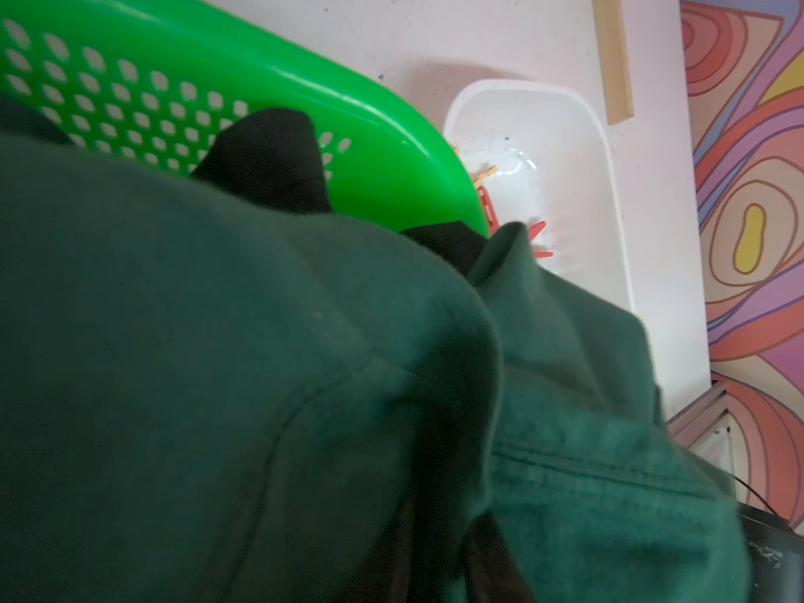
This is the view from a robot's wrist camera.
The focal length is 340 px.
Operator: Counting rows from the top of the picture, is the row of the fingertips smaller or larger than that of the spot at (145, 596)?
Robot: The row number is smaller for the fingertips.
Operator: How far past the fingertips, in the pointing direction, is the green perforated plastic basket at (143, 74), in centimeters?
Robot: Looks like 5.4 cm.
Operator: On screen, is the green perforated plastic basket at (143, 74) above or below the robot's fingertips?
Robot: The green perforated plastic basket at (143, 74) appears above the robot's fingertips in the photo.
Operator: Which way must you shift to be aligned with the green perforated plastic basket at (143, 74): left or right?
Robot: Left.
